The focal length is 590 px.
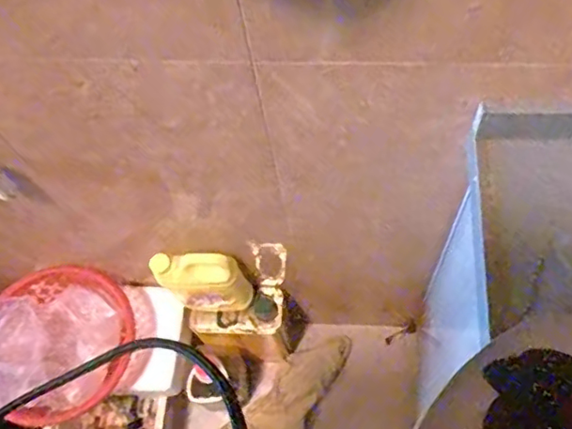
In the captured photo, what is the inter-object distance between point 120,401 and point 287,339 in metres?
0.379

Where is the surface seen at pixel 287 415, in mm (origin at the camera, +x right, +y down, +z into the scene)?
(5, 418, 1228)

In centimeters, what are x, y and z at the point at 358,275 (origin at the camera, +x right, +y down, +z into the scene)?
(16.2, 13.6, 130.8)

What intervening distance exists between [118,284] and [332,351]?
0.467 meters

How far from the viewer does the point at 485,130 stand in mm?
561

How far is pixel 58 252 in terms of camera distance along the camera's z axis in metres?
1.115

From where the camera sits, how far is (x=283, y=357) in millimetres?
1288

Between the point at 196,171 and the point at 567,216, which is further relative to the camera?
the point at 196,171

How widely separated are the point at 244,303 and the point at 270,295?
5.1 centimetres

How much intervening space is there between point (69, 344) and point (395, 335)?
26.28 inches

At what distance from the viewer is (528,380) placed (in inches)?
17.00

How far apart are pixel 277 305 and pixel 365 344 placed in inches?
10.79

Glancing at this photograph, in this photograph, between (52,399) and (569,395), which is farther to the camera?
(52,399)

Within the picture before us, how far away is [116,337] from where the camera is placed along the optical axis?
1.089 metres

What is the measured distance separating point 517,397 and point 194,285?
0.657 m

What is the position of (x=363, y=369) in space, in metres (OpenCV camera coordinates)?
(0.169, 0.334, 1.262)

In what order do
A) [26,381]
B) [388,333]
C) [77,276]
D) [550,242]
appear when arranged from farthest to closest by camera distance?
1. [388,333]
2. [77,276]
3. [26,381]
4. [550,242]

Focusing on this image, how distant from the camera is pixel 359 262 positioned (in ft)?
4.274

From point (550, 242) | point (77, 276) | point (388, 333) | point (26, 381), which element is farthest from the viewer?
point (388, 333)

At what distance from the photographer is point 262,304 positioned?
3.625 feet

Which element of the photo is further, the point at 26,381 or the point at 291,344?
the point at 291,344

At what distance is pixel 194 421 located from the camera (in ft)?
4.094

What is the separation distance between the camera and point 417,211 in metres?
1.282
